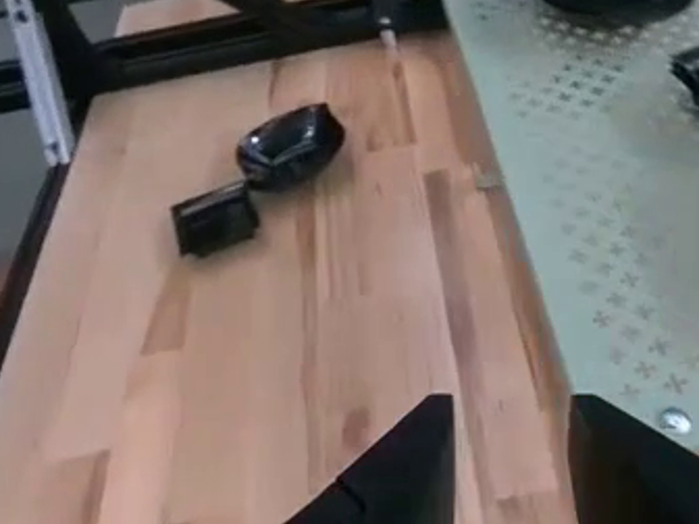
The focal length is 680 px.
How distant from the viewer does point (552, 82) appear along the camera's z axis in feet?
1.10

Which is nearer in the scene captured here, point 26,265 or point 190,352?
point 190,352

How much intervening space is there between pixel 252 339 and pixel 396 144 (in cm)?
21.6

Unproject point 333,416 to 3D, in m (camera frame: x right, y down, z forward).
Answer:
(-0.009, 0.095, 0.413)

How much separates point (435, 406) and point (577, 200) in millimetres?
204

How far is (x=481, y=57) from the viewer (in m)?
0.36

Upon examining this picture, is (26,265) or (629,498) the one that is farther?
(26,265)

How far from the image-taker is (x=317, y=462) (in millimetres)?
395

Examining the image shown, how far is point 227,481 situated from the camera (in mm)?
402

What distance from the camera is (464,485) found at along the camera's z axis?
1.187 ft

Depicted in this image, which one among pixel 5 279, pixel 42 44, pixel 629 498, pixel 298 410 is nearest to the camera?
pixel 629 498

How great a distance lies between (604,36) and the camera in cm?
35.2

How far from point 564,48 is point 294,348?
0.826 ft

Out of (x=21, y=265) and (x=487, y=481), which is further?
(x=21, y=265)

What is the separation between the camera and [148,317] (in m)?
0.51

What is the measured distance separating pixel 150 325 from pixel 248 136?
0.18 meters

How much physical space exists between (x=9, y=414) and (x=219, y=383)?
14.5 centimetres

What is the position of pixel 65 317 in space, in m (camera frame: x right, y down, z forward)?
(-0.206, 0.042, 0.531)

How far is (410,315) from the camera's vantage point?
452 millimetres

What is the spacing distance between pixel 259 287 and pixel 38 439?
0.559 feet

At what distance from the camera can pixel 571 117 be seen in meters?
0.31

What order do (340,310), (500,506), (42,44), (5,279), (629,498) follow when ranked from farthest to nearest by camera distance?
1. (42,44)
2. (5,279)
3. (340,310)
4. (500,506)
5. (629,498)

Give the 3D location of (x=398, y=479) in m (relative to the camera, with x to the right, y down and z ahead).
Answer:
(0.005, 0.024, 0.073)
